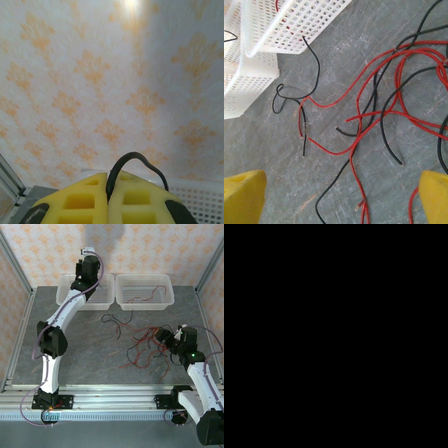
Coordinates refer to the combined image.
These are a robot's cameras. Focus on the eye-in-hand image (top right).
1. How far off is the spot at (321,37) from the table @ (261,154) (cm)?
Somewhere around 33.0 cm.
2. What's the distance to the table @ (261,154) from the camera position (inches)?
It's about 19.1 in away.
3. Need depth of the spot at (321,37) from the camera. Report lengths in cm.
It's about 36.4 cm away.
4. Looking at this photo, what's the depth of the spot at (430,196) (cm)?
Approximately 8.2 cm.
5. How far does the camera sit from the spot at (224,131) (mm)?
The depth is 747 mm.
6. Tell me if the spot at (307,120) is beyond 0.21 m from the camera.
Yep.
